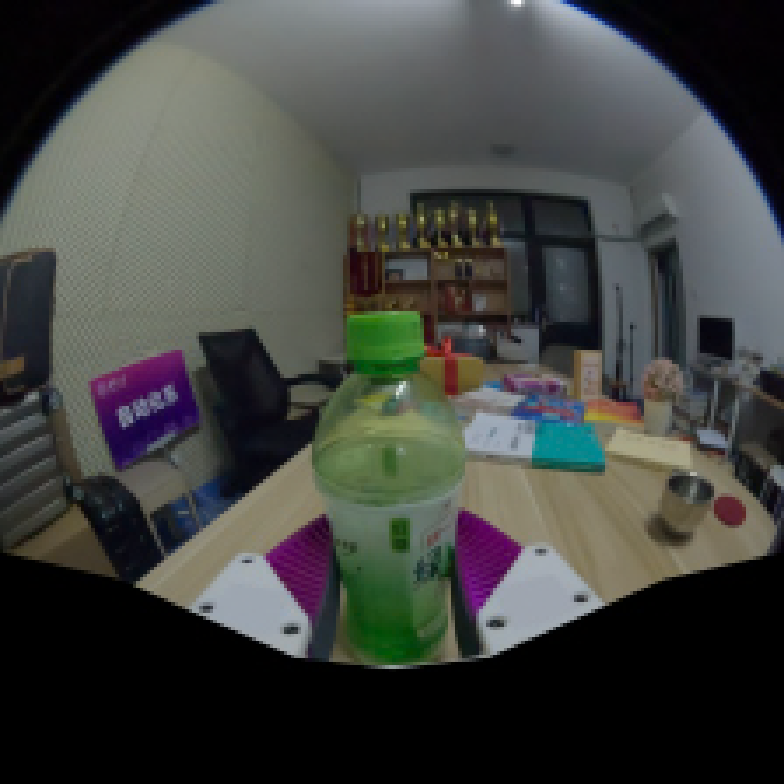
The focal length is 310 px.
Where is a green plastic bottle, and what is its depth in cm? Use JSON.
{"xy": [386, 491], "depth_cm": 9.1}
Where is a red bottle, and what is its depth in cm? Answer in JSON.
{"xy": [449, 369], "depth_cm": 84.1}
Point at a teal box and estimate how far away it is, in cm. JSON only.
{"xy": [568, 446], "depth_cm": 45.3}
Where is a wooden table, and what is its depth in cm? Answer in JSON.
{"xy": [561, 533], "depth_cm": 26.3}
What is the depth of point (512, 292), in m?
3.150
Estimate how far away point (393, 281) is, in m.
3.209
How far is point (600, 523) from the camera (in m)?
0.263
